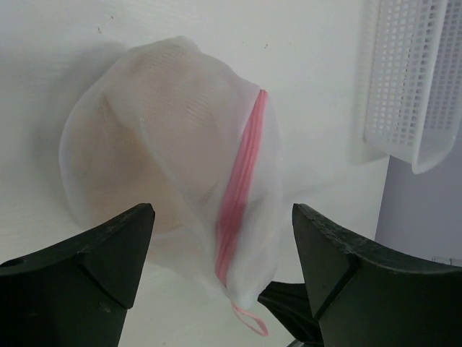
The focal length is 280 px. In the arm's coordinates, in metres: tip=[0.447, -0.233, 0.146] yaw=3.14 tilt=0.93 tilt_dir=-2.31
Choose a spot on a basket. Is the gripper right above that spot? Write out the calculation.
Basket: pixel (414, 106)
Where the gripper would land: (126, 169)
Offset right in the image ≈ 0.427 m
Offset up in the image ≈ 0.048 m
Image right, in the arm's axes = (cos(yaw), sin(yaw)) = (cos(3.14), sin(3.14)) = (-1.000, 0.002)
Image up, in the arm's axes = (-sin(yaw), cos(yaw)) = (-0.002, -1.000)
Move = offset right · image right + offset up · image up = 0.427 · (-1.000, 0.002) + 0.048 · (-0.002, -1.000) = (-0.427, -0.047) m
New position = tip + move = (0.447, -0.233) + (-0.427, -0.047) = (0.020, -0.280) m
Distance to move = √((-0.427)² + (-0.047)²) = 0.430 m
Lined up (within 0.02 m)? 0.430 ≥ 0.02, so no
